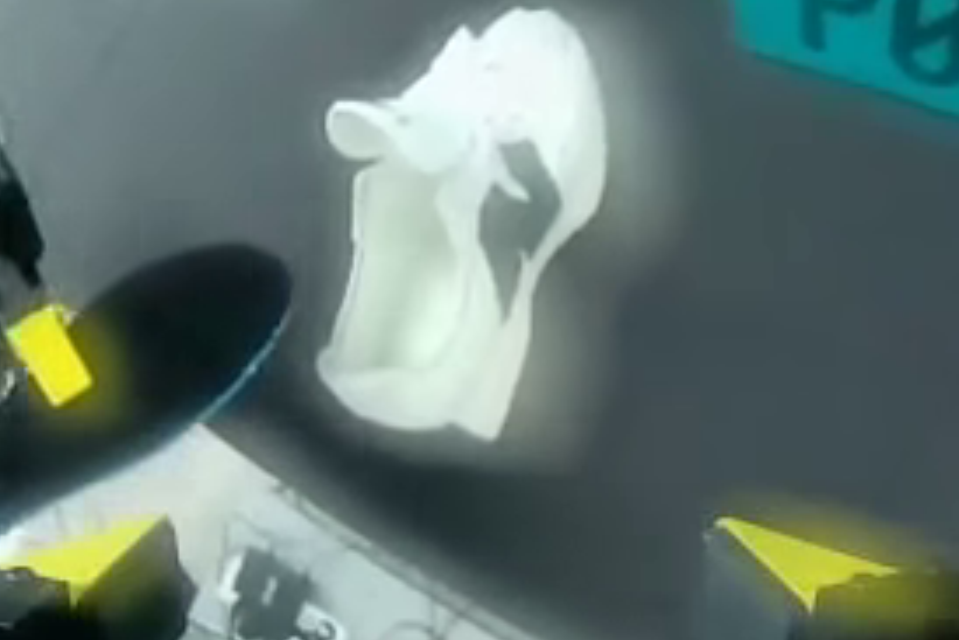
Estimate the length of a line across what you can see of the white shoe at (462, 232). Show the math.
Real span ≈ 23.5 cm
Edges: (457, 424), (468, 32)
Span in pixels = √((468 - 457)² + (424 - 32)²) = 392 px
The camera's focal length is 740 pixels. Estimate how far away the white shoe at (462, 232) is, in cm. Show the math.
Depth = focal length · real span / span in pixels = 740 · 23.5 / 392 = 44.4 cm
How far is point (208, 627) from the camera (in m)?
1.196
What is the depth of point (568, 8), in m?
0.526
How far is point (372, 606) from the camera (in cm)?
109.6
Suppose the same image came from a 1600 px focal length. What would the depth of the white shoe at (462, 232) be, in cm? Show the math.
Depth = focal length · real span / span in pixels = 1600 · 23.5 / 392 = 95.9 cm
